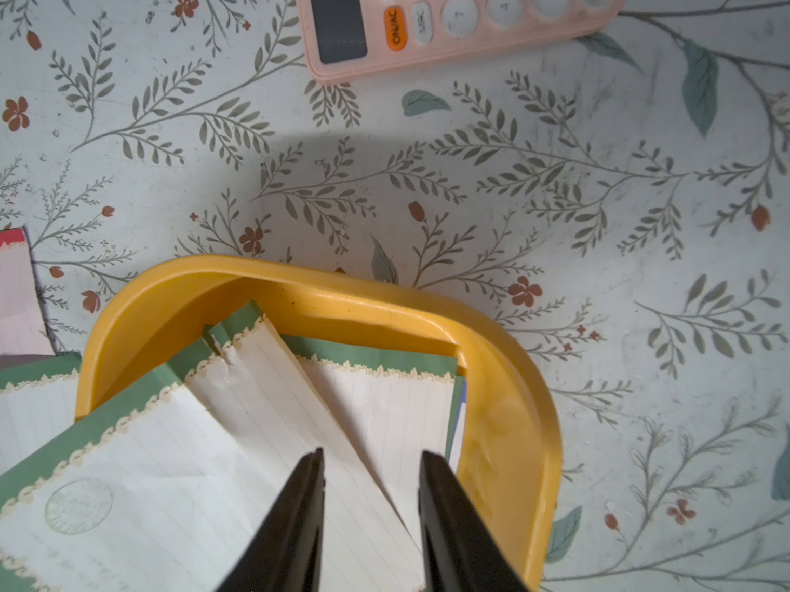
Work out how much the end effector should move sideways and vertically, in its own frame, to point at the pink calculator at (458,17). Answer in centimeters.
3.4 centimeters right, 11.3 centimeters up
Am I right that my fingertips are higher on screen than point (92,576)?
yes
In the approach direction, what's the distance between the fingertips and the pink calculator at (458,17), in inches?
4.6 inches
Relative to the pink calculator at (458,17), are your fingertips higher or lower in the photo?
lower
